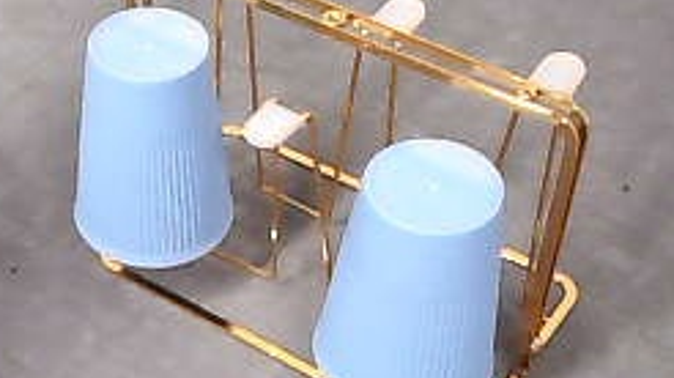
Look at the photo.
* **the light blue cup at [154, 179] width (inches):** 2.5
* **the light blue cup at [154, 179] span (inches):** 4.7
